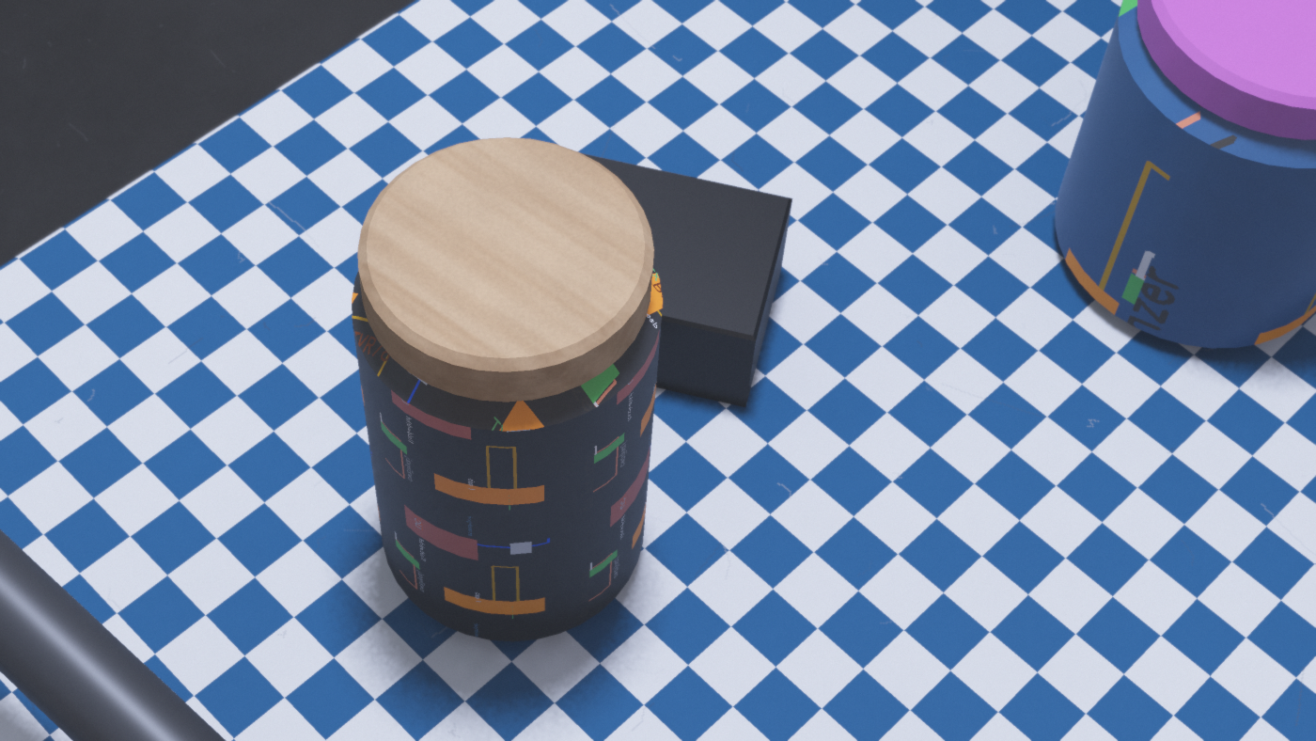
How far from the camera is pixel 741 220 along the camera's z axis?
21.31 inches

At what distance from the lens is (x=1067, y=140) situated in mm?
608

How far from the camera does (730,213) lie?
54.2 centimetres

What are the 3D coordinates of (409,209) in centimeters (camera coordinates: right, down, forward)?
(-5.3, -3.4, 42.3)

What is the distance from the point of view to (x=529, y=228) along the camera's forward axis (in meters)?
0.422

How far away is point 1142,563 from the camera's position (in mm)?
525

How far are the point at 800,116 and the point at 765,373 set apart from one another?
9.7 centimetres

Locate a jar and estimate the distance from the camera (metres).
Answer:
(509, 383), 0.407 metres

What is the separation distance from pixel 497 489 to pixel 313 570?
0.097 metres

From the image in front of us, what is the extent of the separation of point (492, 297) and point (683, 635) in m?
0.133

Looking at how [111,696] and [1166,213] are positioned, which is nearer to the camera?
[111,696]

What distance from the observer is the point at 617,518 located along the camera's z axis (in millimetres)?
471

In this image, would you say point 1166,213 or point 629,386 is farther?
point 1166,213

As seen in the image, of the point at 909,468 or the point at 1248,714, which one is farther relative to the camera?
the point at 909,468

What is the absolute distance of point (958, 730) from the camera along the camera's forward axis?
1.627 ft

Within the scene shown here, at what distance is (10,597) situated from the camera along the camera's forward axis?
42.6 cm

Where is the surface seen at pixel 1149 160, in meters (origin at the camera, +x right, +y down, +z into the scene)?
(0.127, -0.054, 0.516)

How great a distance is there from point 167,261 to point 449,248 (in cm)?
17.6
